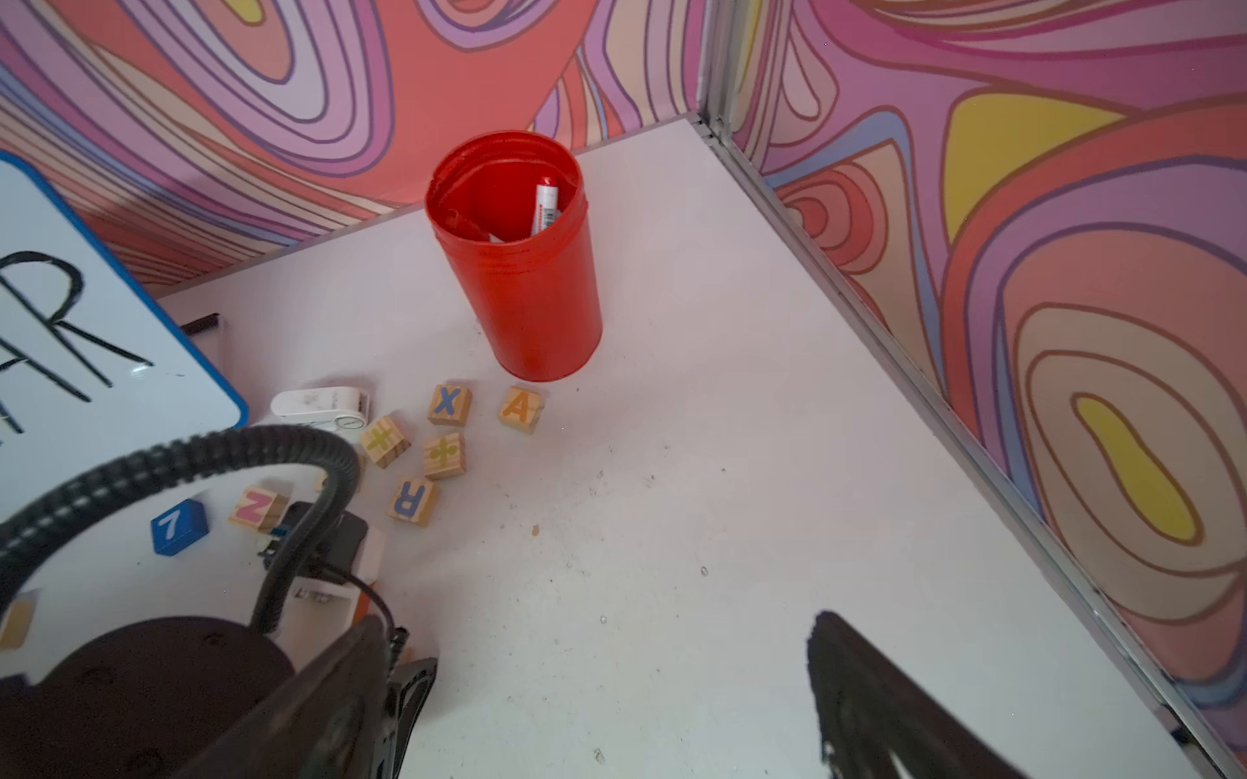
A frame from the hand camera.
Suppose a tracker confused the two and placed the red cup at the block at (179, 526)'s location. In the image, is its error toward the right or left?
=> Left
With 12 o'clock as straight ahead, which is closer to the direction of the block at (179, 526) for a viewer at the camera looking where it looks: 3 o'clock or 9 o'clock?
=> 9 o'clock
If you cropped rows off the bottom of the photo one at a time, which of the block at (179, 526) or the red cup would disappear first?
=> The block
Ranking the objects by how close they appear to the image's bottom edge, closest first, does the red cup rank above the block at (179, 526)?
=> No
